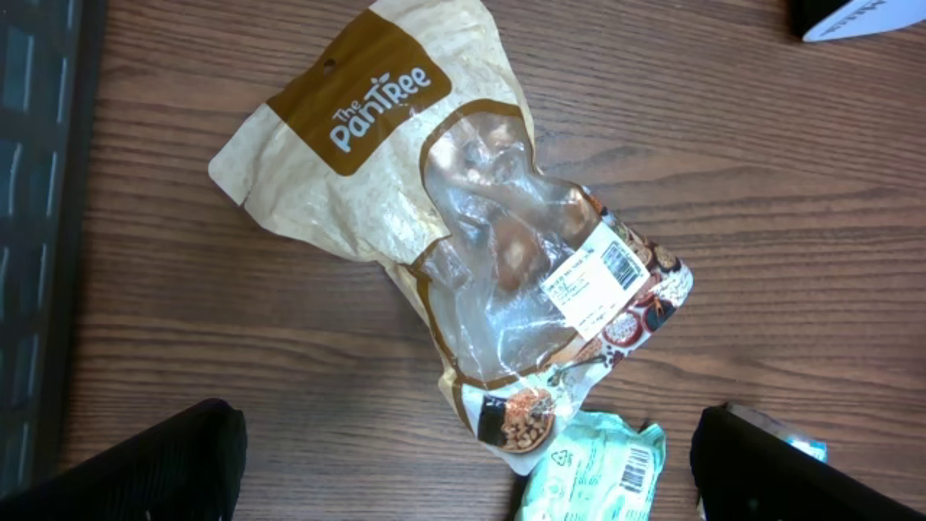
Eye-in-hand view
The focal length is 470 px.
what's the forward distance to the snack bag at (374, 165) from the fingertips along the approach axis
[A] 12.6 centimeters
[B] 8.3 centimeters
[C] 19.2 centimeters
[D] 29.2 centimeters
A

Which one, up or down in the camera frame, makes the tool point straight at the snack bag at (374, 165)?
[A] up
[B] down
A

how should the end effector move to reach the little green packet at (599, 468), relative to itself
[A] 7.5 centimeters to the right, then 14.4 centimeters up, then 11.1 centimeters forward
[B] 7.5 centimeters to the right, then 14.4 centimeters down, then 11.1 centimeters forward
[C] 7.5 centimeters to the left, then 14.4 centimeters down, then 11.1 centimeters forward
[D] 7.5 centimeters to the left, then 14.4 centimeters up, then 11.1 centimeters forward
B

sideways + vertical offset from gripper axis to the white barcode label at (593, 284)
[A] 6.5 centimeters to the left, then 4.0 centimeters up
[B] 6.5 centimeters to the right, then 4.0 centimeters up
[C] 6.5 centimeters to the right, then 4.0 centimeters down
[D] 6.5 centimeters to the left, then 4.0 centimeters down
C

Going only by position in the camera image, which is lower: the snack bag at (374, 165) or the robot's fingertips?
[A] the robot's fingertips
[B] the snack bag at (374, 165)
A

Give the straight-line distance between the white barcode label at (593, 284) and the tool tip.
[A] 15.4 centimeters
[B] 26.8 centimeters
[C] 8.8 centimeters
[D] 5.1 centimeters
A

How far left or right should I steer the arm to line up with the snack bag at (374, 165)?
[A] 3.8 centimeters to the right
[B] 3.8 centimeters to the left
B

